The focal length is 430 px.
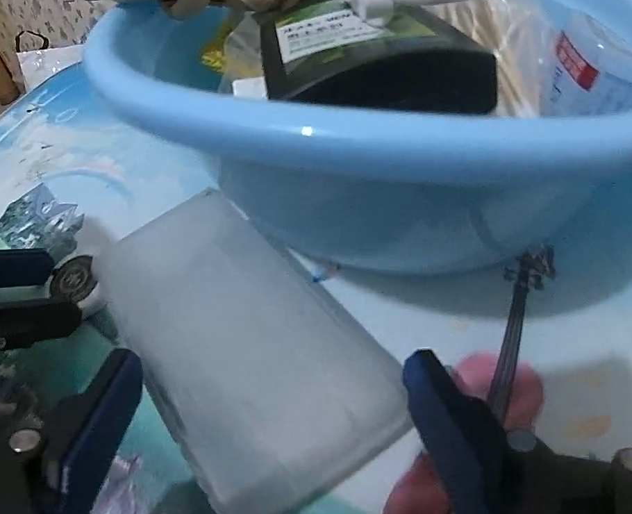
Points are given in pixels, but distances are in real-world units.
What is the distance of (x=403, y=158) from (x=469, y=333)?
0.101 m

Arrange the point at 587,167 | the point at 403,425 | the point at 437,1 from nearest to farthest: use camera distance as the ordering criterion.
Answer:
1. the point at 587,167
2. the point at 437,1
3. the point at 403,425

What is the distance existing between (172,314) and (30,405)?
0.249ft

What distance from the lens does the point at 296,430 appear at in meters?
0.129

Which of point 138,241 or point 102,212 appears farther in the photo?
point 102,212

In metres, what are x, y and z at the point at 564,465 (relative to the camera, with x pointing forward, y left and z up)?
(0.068, -0.051, -0.042)

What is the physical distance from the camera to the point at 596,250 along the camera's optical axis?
0.539 feet

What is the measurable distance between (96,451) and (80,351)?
0.096 metres

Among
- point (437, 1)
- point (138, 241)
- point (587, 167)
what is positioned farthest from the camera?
point (138, 241)

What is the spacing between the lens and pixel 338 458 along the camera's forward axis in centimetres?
12.4

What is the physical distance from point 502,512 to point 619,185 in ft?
0.656

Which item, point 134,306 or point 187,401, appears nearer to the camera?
point 187,401

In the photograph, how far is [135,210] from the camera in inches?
8.15

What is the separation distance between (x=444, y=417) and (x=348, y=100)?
7.6cm

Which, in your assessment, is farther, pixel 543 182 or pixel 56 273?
pixel 56 273

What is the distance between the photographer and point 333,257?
0.494 ft

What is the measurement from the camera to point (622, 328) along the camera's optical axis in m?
0.140

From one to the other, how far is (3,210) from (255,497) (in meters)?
0.242

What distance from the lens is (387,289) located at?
16.4 cm

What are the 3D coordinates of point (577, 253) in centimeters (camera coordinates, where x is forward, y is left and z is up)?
(16.5, -11.7, 0.1)

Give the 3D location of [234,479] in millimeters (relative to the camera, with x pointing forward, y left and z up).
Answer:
(120, 24, -71)

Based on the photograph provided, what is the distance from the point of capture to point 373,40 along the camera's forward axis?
4.08 inches

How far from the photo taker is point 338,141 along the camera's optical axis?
0.070 metres
